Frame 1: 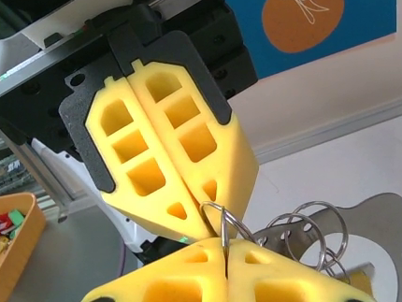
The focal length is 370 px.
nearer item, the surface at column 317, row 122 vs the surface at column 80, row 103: The surface at column 80, row 103
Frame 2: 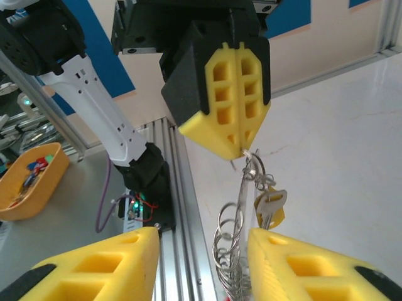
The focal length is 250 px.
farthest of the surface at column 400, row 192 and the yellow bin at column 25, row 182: The yellow bin at column 25, row 182
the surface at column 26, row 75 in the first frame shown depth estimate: 13.6cm
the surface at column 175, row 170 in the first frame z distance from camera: 11.5cm
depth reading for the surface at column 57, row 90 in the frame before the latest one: 14.3cm
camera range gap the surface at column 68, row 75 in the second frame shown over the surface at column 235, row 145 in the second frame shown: 20.6cm
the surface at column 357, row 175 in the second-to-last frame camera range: 64.7cm
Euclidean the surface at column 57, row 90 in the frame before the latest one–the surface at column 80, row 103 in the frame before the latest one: 2.2cm
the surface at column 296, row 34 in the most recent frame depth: 70.9cm
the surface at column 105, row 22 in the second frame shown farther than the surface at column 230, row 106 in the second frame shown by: 45.3cm
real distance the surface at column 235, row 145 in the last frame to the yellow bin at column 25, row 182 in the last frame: 83.3cm
